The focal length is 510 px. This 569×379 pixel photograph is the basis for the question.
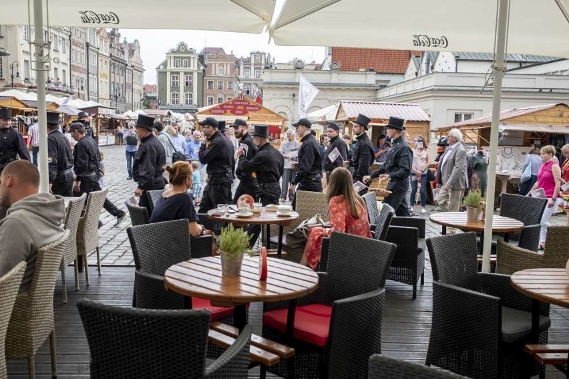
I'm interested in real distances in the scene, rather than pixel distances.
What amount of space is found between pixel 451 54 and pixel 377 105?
24.2 metres

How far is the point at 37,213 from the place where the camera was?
3508 millimetres

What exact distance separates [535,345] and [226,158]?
18.3ft

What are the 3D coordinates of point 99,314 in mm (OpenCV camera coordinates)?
(-807, 544, 2211)

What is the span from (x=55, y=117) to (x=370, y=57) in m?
47.8

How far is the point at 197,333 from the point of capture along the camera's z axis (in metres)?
2.19

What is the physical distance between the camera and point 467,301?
3.53 m

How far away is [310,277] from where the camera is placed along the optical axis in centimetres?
365

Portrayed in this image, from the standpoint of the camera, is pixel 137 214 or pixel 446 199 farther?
pixel 446 199

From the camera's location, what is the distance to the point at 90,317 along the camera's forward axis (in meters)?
2.24

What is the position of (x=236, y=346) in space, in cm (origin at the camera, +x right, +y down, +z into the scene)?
(-25, 80, 258)

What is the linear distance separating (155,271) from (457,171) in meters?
7.23

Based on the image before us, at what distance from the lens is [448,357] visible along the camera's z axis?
3.66 meters

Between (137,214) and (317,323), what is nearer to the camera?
(317,323)

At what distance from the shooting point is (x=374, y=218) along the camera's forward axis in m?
6.70

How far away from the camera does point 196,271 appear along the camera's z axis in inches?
144

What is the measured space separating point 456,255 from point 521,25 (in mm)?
2645

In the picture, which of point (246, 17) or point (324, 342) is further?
point (246, 17)

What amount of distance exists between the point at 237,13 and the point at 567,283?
147 inches

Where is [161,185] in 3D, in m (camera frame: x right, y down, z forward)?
(-1.91, -0.06, 7.90)

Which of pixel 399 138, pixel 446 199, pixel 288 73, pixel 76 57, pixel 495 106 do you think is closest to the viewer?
pixel 495 106

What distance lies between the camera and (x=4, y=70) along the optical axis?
47.8 metres

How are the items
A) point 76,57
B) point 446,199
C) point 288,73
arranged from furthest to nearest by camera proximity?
point 76,57 > point 288,73 > point 446,199
